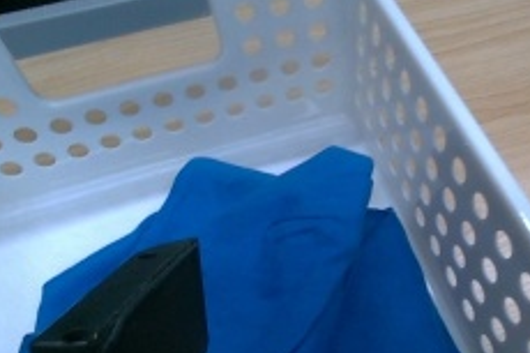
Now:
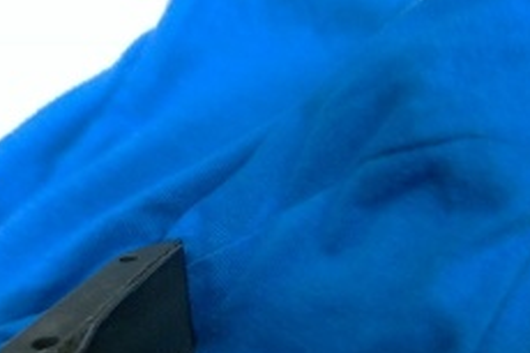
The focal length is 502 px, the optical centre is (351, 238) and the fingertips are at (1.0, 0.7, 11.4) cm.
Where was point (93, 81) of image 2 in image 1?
[124, 238]
